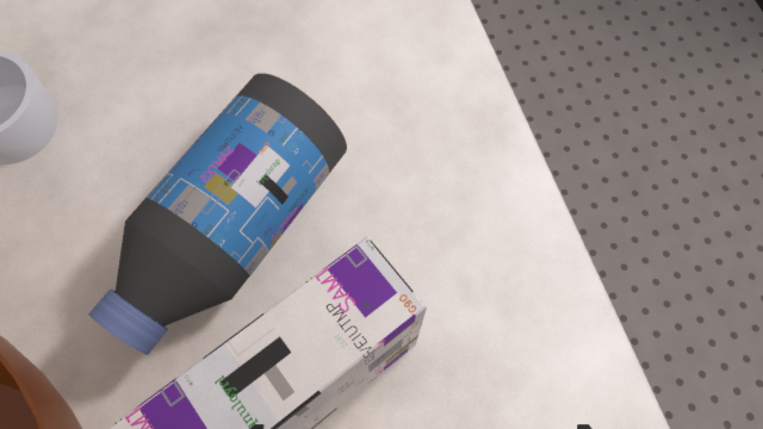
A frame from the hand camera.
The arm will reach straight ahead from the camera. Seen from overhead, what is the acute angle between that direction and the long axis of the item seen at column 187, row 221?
34 degrees
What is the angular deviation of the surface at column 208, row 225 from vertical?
65 degrees
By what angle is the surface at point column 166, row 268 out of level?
37 degrees
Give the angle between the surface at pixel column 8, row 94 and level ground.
0 degrees
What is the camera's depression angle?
68 degrees
